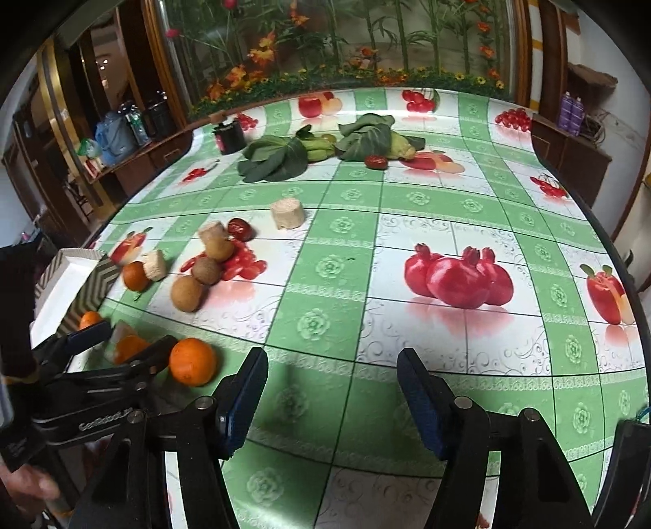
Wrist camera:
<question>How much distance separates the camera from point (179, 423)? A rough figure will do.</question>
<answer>6cm</answer>
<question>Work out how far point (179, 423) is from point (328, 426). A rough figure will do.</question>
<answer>8cm</answer>
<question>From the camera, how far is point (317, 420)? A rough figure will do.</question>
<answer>12cm</answer>
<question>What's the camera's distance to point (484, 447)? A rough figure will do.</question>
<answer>5cm</answer>
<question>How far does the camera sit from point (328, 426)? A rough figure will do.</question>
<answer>12cm</answer>
